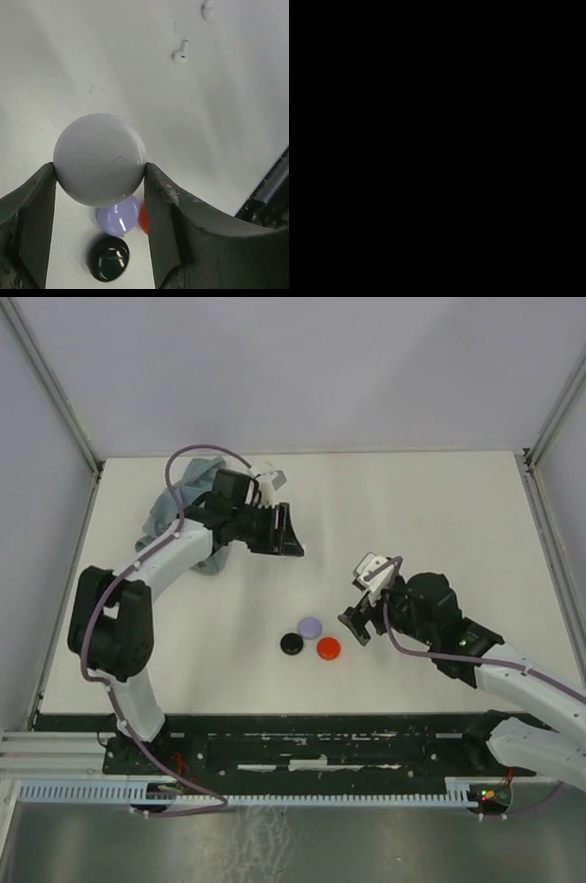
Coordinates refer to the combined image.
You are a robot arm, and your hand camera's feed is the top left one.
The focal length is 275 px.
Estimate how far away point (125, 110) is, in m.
0.300
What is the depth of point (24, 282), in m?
0.079
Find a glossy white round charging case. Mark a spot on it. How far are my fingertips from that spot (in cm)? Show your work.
Where the fingertips would meet: at (99, 166), depth ≈ 14.9 cm
Glossy white round charging case: at (99, 149), depth ≈ 13.4 cm
Forward = object depth - fingertip depth = 13.4 - 14.9 = -1.5 cm
Right of the fingertips ≈ 0.0 cm
Down from the fingertips ≈ -1.1 cm
Total distance = √(forward² + right² + down²) = √((-1.5)² + 0.0² + (-1.1)²) = 1.9 cm
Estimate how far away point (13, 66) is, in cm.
23.2
